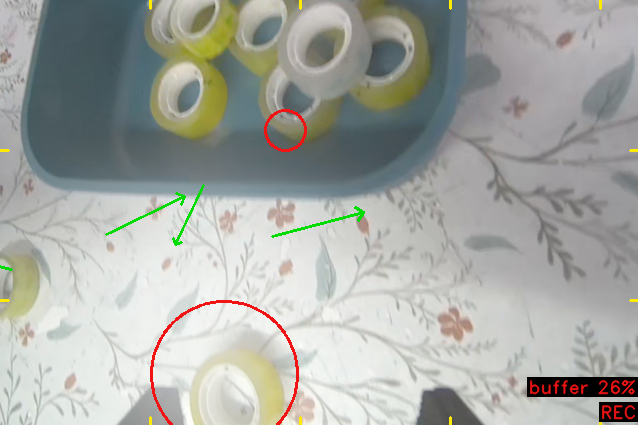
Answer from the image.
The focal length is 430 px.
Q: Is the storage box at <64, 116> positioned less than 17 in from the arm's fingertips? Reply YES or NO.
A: YES
